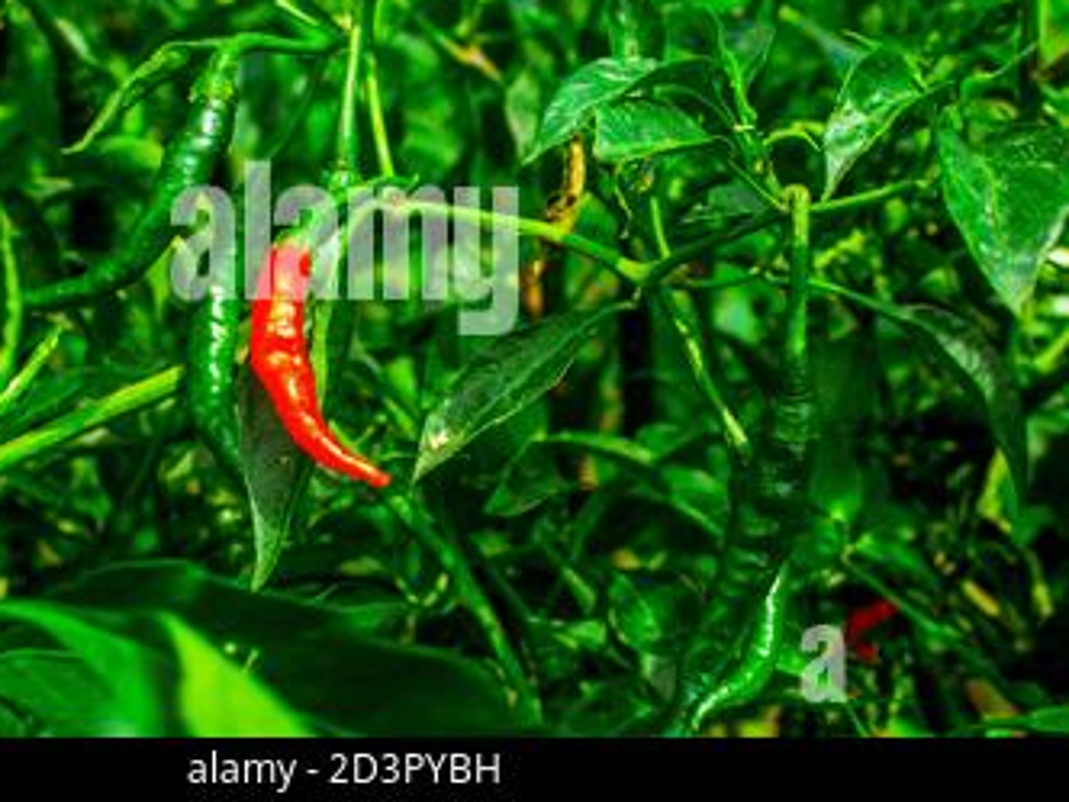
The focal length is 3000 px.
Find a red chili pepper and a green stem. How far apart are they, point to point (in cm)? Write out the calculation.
Red chili pepper: at (294, 362), depth ≈ 71.4 cm
Green stem: at (46, 436), depth ≈ 72.3 cm
Offset across the image ≈ 6.3 cm
Depth offset = 72.3 − 71.4 = 0.9 cm
Straight-line distance = √(offset across the image² + depth offset²) = √(6.3² + 0.9²) = 6.4 cm
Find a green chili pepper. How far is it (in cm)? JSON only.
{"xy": [758, 529], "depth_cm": 72.1}
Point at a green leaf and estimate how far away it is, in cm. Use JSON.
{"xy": [310, 652], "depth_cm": 63.0}
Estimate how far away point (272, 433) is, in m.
0.72
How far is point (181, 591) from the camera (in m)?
0.65
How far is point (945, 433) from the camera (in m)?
0.97
